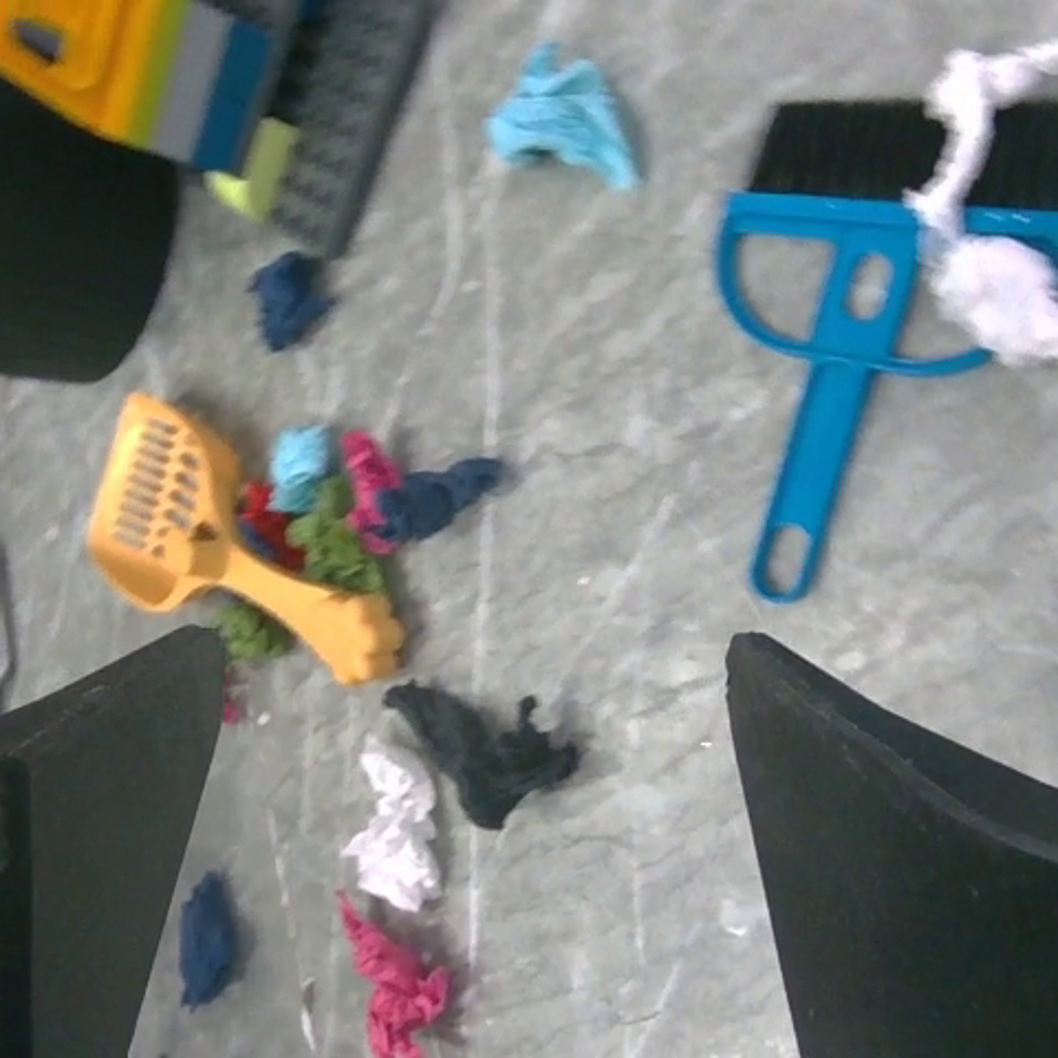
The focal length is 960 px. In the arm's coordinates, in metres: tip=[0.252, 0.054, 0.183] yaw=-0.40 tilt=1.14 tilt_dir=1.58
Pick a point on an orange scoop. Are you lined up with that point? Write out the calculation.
Orange scoop: pixel (168, 549)
Spot straight below the gripper: (886, 636)
Error right in the picture ≈ -0.312 m
Error up in the picture ≈ 0.041 m
Picture right, in the arm's axes = (cos(yaw), sin(yaw)) = (cos(-0.40), sin(-0.40)) = (0.921, -0.389)
Picture up, in the arm's axes = (-sin(yaw), cos(yaw)) = (0.389, 0.921)
Move = error right × picture right + error up × picture up = -0.312 × (0.921, -0.389) + 0.041 × (0.389, 0.921) = (-0.271, 0.159) m
New position = tip + move = (0.252, 0.054) + (-0.271, 0.159) = (-0.019, 0.213) m
Length of the move = √((-0.271)² + 0.159²) = 0.314 m
Lined up (within 0.02 m)? 0.314 ≥ 0.02, so no
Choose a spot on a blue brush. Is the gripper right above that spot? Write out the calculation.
Blue brush: pixel (843, 148)
Spot straight below the gripper: (886, 636)
Error right in the picture ≈ -0.003 m
Error up in the picture ≈ 0.150 m
Picture right, in the arm's axes = (cos(yaw), sin(yaw)) = (cos(-0.40), sin(-0.40)) = (0.921, -0.389)
Picture up, in the arm's axes = (-sin(yaw), cos(yaw)) = (0.389, 0.921)
Move = error right × picture right + error up × picture up = -0.003 × (0.921, -0.389) + 0.150 × (0.389, 0.921) = (0.056, 0.139) m
New position = tip + move = (0.252, 0.054) + (0.056, 0.139) = (0.308, 0.193) m
Length of the move = √(0.056² + 0.139²) = 0.150 m
Lined up (within 0.02 m)? 0.150 ≥ 0.02, so no
